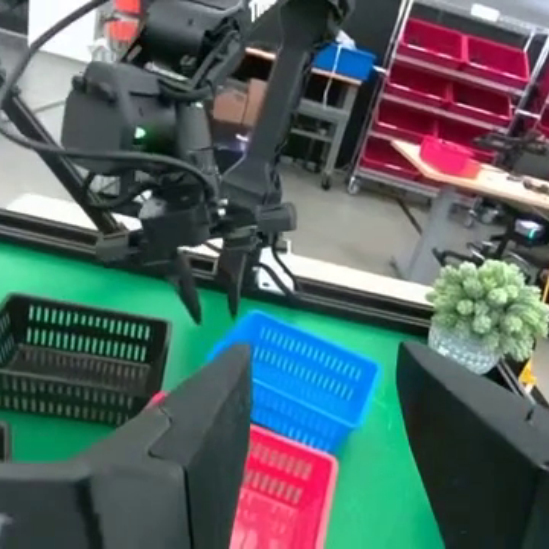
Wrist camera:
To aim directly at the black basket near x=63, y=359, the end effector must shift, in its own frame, down.
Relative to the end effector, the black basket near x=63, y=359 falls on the left.
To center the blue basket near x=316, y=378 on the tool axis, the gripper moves 0.032 m to the right and 0.228 m down.
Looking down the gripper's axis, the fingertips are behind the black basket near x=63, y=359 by 0.320 m.
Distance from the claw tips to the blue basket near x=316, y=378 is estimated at 0.428 m.
